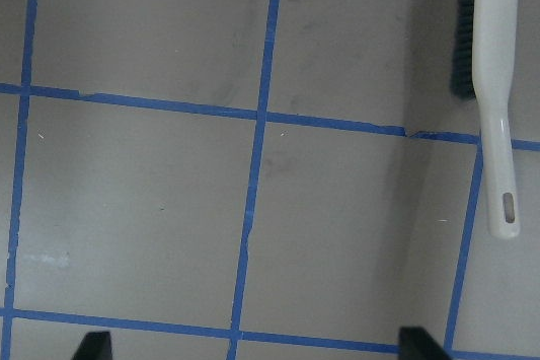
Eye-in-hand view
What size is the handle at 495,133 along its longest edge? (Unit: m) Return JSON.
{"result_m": 0.119}
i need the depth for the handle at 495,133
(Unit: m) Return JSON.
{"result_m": 0.439}
